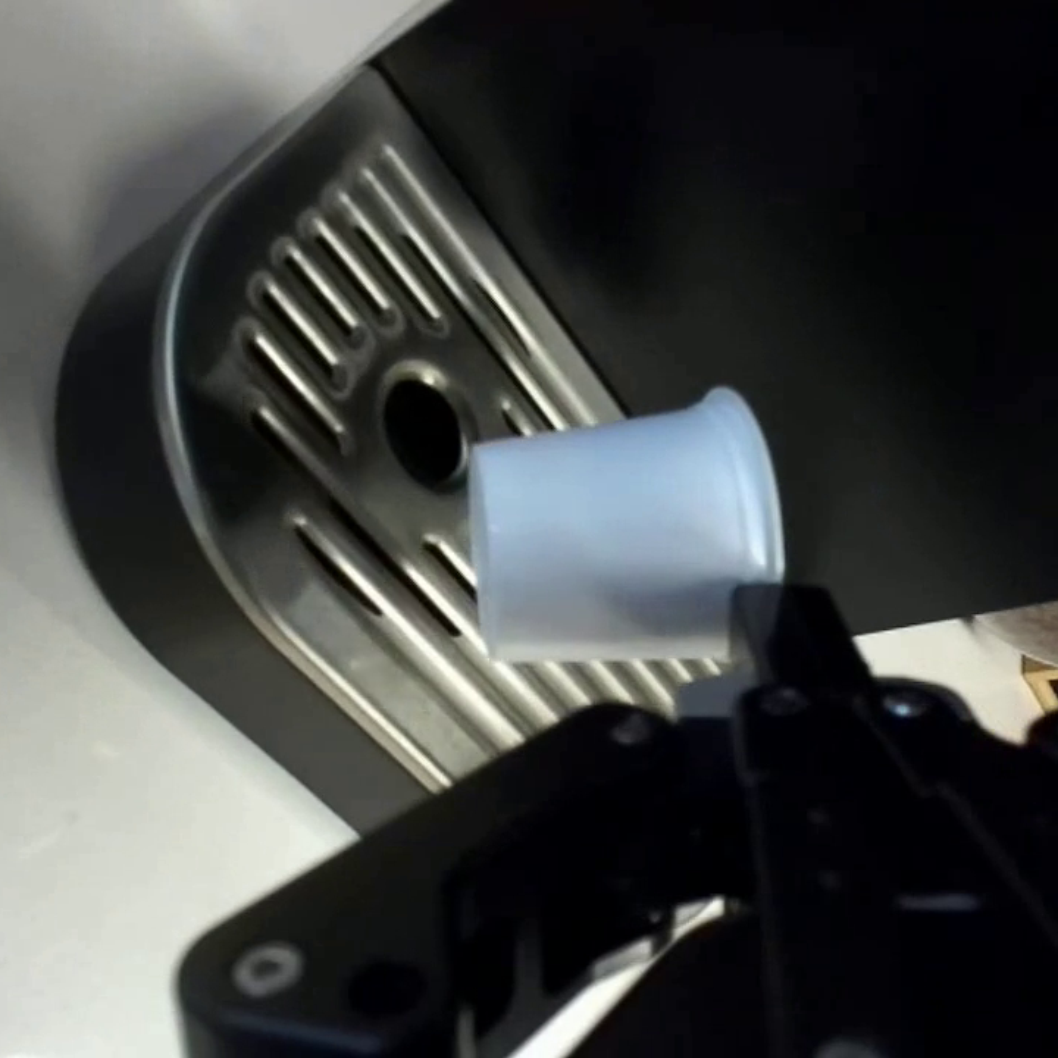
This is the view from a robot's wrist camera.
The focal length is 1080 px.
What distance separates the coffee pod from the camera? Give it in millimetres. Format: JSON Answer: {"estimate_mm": 171}
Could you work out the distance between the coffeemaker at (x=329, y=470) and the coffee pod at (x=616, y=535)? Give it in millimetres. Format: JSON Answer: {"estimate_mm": 61}
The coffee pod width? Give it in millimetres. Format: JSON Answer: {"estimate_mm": 50}
